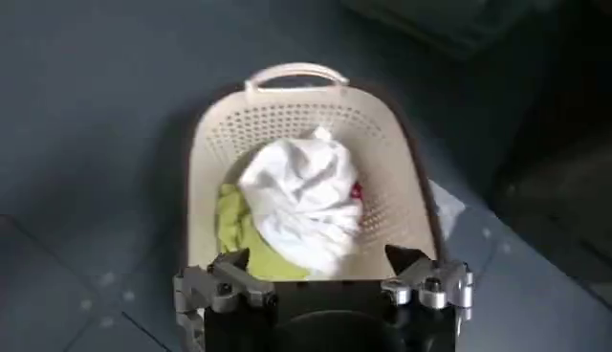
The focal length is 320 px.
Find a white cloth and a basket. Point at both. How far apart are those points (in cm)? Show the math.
White cloth: at (296, 183), depth ≈ 49.0 cm
Basket: at (258, 115), depth ≈ 47.7 cm
Offset across the image ≈ 11.8 cm
Depth offset = 49.0 - 47.7 = 1.3 cm
Straight-line distance = √(offset across the image² + depth offset²) = √(11.8² + 1.3²) = 11.9 cm
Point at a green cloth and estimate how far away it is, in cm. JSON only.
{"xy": [269, 267], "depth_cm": 45.6}
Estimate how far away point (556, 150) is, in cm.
50.9
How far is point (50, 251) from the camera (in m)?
0.532
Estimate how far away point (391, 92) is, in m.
0.700
